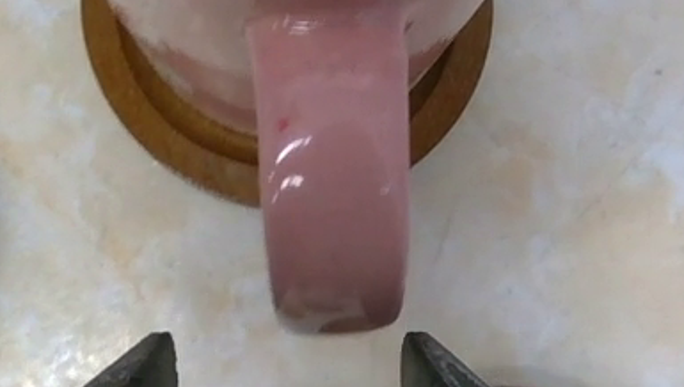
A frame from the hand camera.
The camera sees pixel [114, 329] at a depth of 20.6 centimetres.
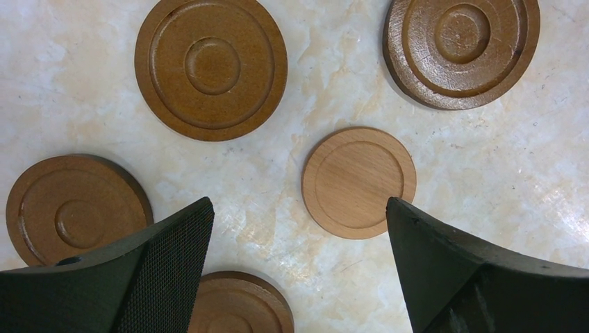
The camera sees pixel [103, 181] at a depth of 22.5 centimetres.
